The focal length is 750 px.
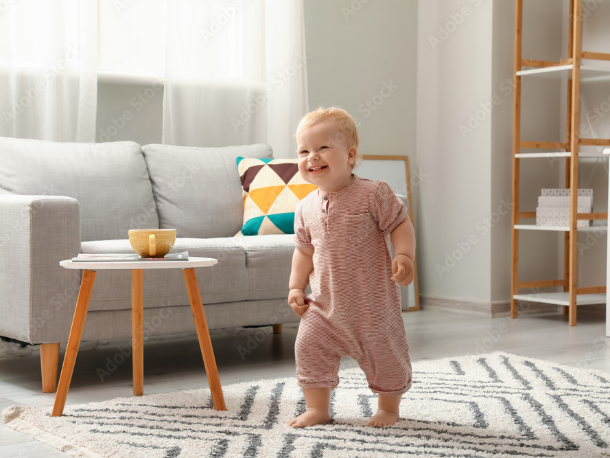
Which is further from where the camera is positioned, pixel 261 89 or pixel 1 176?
pixel 261 89

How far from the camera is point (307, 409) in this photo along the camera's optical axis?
5.91 ft

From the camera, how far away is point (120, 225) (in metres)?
2.79

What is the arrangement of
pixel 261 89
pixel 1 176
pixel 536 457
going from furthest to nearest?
pixel 261 89 > pixel 1 176 > pixel 536 457

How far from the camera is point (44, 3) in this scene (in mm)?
3060

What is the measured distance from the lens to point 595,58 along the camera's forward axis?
358 cm

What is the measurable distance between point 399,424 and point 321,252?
44cm

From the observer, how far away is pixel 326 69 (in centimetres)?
401

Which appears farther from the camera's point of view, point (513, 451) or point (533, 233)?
point (533, 233)

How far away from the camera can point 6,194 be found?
2413 mm

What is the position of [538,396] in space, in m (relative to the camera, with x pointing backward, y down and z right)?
(-2.03, 0.45, 0.63)

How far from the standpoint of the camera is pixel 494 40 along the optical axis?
3.79 meters

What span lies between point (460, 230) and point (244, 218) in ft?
4.79

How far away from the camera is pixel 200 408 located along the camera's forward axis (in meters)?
1.90

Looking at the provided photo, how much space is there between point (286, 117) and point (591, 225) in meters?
1.62

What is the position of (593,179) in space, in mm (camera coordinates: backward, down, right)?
(-3921, -259, 1513)

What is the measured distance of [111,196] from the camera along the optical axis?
9.14 ft

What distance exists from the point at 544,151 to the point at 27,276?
114 inches

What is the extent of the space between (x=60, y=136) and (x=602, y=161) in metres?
2.67

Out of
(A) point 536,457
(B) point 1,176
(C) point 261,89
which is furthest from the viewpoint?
(C) point 261,89

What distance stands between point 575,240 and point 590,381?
1.43 m

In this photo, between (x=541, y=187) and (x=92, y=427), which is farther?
(x=541, y=187)

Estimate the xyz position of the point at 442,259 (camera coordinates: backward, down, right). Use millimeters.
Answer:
(-4100, 169, 756)
